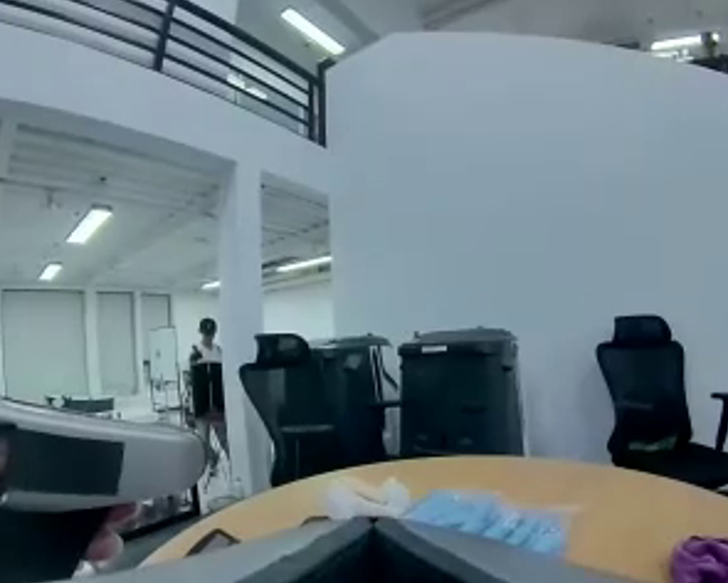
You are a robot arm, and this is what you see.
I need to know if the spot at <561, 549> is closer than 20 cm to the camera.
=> no
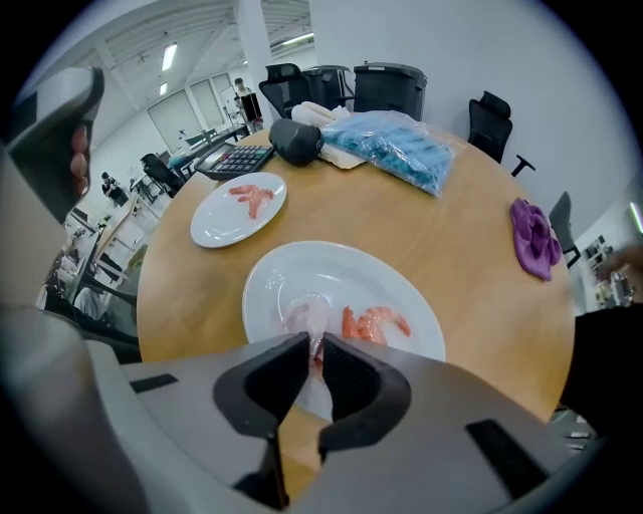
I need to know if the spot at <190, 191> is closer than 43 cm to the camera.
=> yes
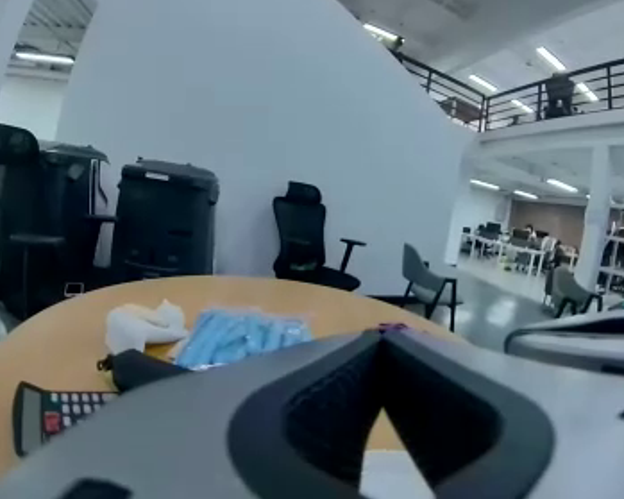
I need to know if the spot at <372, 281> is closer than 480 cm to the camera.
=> yes
